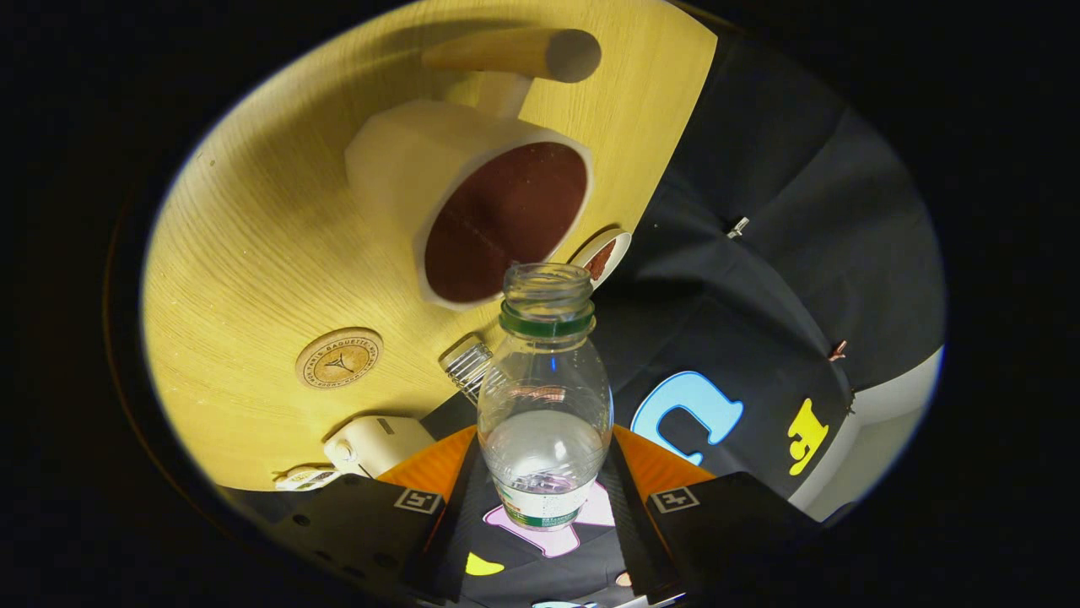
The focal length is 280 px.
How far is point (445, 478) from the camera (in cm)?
8.4
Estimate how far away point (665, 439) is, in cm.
57.6
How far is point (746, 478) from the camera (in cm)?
6.1
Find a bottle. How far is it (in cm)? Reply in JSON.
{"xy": [545, 410], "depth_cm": 9.5}
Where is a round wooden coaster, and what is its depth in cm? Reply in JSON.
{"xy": [335, 360], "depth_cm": 19.9}
